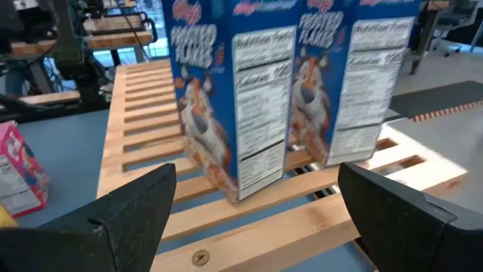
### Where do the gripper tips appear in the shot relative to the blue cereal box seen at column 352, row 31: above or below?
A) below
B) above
A) below

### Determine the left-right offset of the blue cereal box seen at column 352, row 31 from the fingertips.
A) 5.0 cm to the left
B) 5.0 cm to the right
B) 5.0 cm to the right

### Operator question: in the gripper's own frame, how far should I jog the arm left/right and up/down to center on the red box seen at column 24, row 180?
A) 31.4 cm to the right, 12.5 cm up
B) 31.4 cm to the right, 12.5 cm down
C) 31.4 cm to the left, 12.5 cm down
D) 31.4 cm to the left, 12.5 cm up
C) 31.4 cm to the left, 12.5 cm down

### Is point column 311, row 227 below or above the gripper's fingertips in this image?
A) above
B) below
B) below

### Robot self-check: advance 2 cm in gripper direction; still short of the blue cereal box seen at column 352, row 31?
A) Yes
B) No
A) Yes

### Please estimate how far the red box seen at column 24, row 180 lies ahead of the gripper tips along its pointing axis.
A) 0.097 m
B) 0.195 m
B) 0.195 m

